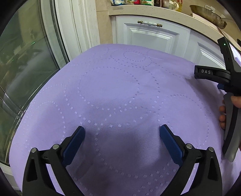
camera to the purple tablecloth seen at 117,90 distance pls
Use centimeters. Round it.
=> Roughly 14 centimeters.
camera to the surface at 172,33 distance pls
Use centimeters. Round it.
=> Roughly 30 centimeters.
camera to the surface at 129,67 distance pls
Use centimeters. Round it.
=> Roughly 18 centimeters.
